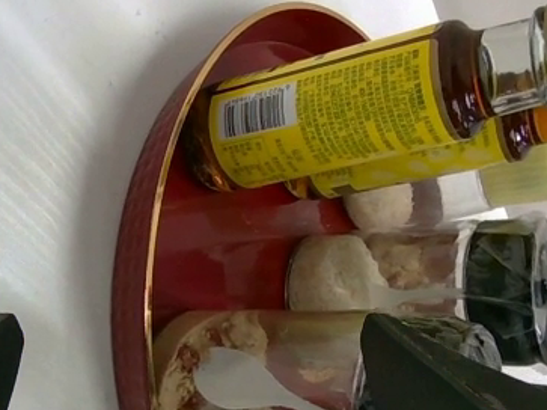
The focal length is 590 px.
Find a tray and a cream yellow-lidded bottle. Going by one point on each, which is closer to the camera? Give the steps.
Tray: at (196, 246), depth ≈ 24.1 cm
Cream yellow-lidded bottle: at (421, 88), depth ≈ 17.3 cm
Depths: 17.3 < 24.1
Closer: cream yellow-lidded bottle
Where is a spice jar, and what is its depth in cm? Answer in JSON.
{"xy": [264, 404], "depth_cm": 18.6}
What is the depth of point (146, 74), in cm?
22.7
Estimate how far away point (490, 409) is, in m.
0.081
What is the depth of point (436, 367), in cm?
10.1
